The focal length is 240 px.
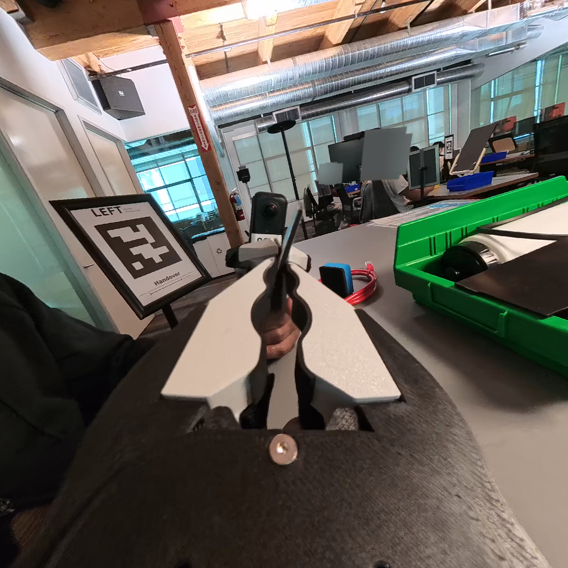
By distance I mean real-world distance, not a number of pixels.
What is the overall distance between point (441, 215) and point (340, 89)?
19.121 feet

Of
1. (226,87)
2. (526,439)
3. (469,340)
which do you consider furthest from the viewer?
(226,87)

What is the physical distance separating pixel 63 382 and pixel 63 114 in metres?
3.47

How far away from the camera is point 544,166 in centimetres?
275.8

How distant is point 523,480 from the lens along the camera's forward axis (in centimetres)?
13.0

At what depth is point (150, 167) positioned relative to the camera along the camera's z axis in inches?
194.71

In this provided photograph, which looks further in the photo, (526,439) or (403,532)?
(526,439)

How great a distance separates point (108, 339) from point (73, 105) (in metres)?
3.71

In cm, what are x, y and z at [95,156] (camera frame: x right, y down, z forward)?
(-217.8, -147.3, 279.4)

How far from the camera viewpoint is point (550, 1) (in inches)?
155.95

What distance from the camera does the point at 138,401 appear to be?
0.06 metres

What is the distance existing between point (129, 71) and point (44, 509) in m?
4.66

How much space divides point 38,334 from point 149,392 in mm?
354

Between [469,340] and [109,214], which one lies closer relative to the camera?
[469,340]

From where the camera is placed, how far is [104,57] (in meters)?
3.26

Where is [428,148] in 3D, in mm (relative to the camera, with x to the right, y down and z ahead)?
(1174, -1095, 1950)

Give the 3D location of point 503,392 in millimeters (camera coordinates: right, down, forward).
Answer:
(163, 80, 178)

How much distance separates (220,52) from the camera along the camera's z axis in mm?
3852

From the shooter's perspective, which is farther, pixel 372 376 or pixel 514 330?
pixel 514 330

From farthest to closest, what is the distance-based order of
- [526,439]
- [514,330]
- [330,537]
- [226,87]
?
1. [226,87]
2. [514,330]
3. [526,439]
4. [330,537]

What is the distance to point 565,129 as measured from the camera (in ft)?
8.29

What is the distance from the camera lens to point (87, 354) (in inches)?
13.11

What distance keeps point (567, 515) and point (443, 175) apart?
3.86m
